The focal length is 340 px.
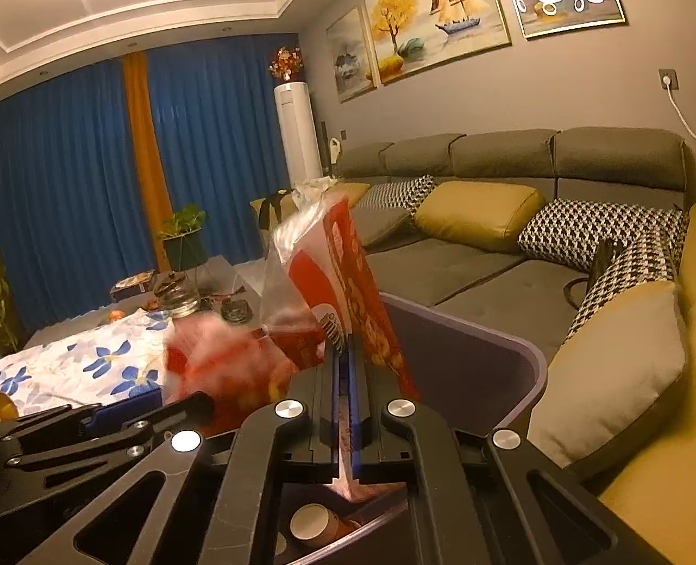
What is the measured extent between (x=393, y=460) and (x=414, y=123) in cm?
247.0

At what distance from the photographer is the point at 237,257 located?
3309mm

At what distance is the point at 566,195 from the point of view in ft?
4.072

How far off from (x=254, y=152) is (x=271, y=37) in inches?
54.52

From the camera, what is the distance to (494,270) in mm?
1177

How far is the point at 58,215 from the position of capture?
7.498 ft

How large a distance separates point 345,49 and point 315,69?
0.628m

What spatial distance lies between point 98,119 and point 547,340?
3696 mm

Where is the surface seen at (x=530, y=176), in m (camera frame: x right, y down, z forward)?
(0.877, -0.495, 1.383)

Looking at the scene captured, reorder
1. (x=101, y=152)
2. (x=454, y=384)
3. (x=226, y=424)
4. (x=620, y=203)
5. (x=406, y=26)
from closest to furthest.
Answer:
(x=226, y=424) < (x=454, y=384) < (x=620, y=203) < (x=406, y=26) < (x=101, y=152)

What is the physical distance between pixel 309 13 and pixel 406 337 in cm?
356.8

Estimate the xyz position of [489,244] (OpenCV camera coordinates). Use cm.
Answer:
(60.0, -15.7, 133.5)

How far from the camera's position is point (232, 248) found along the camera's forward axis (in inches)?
128.46

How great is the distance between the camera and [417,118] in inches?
84.35

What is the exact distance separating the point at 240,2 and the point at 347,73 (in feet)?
4.434

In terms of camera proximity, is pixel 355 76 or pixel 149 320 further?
pixel 355 76

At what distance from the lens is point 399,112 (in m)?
2.272

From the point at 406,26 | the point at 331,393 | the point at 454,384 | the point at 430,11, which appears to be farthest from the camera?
the point at 406,26

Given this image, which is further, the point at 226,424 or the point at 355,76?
the point at 355,76

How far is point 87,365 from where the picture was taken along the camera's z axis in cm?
41.6

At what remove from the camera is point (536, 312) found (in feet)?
2.742

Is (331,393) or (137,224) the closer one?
(331,393)

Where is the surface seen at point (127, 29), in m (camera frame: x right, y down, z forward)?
(-1.987, -2.231, 1.859)
